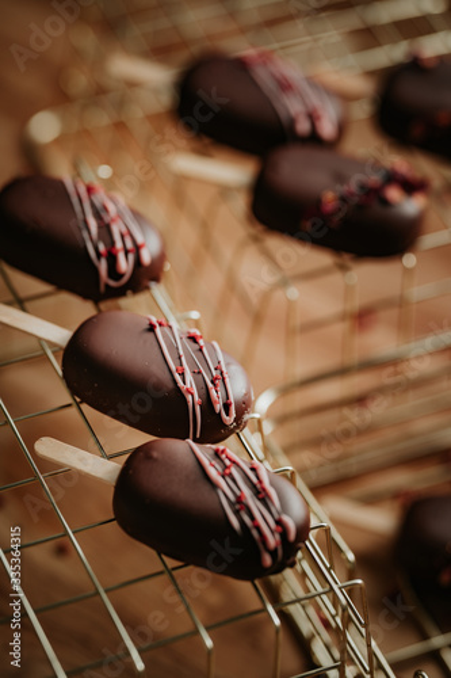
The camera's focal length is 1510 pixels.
the popsicle-shaped dessert at pixel (201, 503) length: 0.110 m
gripper opening for the popsicle-shaped dessert at pixel (201, 503): 0.046 m
range to the wooden popsicle stick at pixel (210, 170): 0.746 m
the popsicle-shaped dessert at pixel (201, 503) distance from viewpoint: 0.581 m
